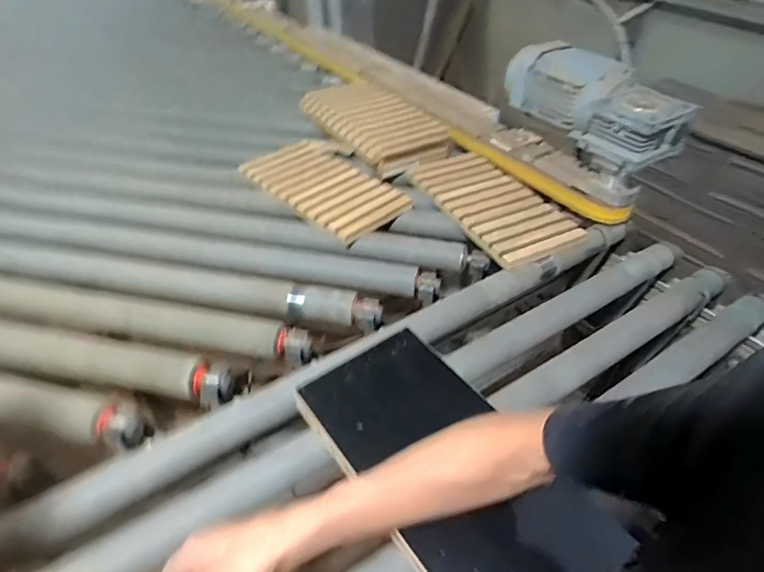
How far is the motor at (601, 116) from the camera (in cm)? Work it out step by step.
Edge pixels: (512, 56), (677, 153)
Actual size ≈ 35.3 cm
Size in pixels = √((677 − 512)² + (153 − 56)²) = 191 px
Focal length ≈ 480 px
Distance = focal length × actual size / size in pixels = 480 × 35.3 / 191 = 88.7 cm
